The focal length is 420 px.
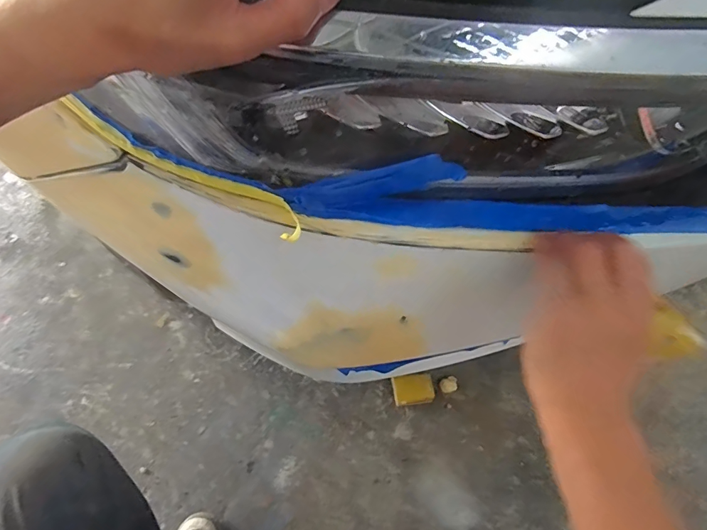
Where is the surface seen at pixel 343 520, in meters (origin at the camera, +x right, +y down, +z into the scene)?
(-0.017, 0.455, 0.746)

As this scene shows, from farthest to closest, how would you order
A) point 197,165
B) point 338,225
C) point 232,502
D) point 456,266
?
point 232,502, point 456,266, point 338,225, point 197,165

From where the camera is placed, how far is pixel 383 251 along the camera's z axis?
1.079ft

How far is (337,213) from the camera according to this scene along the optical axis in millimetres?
299

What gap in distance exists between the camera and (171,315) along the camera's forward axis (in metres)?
0.92

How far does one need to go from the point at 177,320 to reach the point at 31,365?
29.7cm

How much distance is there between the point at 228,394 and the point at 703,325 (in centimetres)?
100.8

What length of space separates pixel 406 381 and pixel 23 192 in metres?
1.07

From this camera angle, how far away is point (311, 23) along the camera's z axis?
0.20m

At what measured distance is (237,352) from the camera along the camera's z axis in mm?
878

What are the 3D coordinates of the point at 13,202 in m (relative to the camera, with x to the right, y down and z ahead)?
(-0.863, -0.158, 1.062)

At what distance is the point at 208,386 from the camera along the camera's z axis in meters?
0.85

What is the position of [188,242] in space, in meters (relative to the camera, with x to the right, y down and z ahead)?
(-0.133, -0.018, 0.338)

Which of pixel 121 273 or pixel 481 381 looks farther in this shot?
pixel 121 273

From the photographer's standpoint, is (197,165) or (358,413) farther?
(358,413)

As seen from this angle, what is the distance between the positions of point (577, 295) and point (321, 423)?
659mm

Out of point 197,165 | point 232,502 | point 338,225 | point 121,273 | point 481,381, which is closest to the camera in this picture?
point 197,165

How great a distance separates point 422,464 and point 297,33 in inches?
30.40

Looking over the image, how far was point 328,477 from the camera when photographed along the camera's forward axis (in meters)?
0.78

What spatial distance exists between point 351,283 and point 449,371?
0.57 m

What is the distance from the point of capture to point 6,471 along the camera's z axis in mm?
423

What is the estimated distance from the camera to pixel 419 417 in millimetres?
820

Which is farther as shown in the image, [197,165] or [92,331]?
[92,331]
